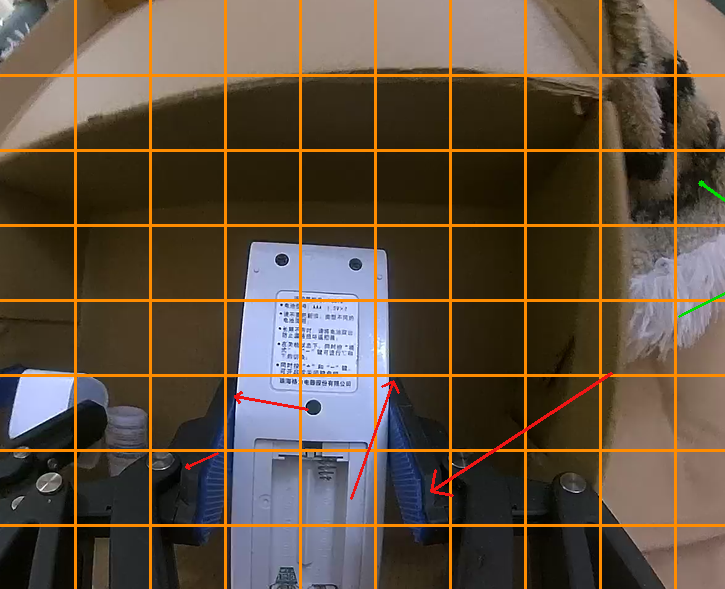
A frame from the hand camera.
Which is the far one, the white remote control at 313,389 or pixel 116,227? Pixel 116,227
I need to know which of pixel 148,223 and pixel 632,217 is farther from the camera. Pixel 148,223
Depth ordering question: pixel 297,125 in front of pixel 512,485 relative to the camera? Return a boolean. False
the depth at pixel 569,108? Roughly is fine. Approximately 8 centimeters
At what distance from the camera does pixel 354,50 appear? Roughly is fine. Approximately 9 centimeters
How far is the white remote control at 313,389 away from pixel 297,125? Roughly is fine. Approximately 8 centimeters
